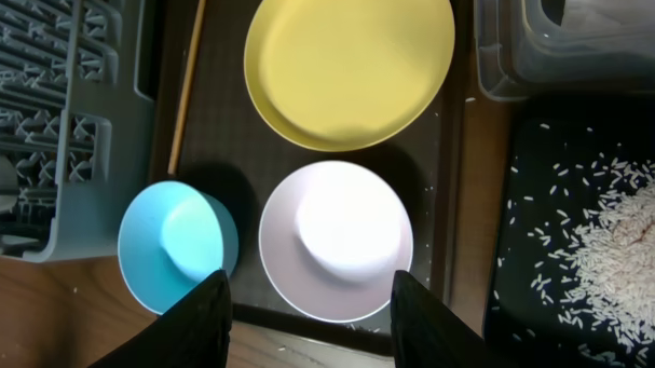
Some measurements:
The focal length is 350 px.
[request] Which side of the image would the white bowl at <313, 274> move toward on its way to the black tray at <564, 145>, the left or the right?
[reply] right
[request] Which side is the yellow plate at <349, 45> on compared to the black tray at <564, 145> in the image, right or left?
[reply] left
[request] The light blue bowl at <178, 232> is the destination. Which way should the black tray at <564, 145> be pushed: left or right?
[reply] left
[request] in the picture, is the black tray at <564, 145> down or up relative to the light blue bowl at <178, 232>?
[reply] up
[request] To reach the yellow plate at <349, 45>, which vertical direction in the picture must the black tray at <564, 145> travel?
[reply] up
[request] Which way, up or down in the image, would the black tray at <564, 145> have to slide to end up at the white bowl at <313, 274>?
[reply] down
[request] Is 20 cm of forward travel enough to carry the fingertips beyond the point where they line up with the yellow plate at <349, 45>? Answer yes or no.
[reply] no
